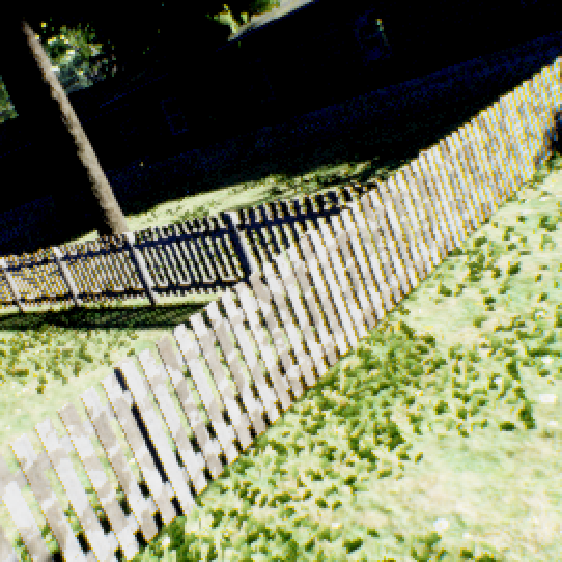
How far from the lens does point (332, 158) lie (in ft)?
63.1

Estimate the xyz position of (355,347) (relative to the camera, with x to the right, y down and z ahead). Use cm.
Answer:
(71, 65, 694)

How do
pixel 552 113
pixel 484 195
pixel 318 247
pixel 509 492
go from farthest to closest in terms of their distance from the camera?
1. pixel 552 113
2. pixel 484 195
3. pixel 318 247
4. pixel 509 492

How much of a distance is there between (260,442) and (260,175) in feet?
53.8

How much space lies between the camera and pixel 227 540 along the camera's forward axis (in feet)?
15.6

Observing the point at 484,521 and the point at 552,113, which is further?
the point at 552,113

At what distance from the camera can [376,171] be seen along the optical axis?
15.3m

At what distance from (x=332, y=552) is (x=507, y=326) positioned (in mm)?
2929

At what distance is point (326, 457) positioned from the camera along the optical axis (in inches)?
208

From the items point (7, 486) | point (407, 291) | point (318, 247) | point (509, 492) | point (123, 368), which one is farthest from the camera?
point (407, 291)

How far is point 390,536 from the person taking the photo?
435cm

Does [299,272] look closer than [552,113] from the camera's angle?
Yes

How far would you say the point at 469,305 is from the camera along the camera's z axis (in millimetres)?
7098

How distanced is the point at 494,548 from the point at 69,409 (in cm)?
271

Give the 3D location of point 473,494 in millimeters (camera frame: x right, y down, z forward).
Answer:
(1168, 1326, 4489)

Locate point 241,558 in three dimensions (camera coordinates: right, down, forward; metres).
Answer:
(-0.29, 1.82, 4.50)

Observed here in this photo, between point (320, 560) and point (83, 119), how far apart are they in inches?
1491

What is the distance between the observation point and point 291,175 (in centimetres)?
1900

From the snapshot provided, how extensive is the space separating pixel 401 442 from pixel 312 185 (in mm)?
11825

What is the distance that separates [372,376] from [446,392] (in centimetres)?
78

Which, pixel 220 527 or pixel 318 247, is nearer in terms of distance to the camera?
pixel 220 527

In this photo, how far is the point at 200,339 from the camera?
212 inches

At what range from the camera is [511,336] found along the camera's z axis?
6.23 m
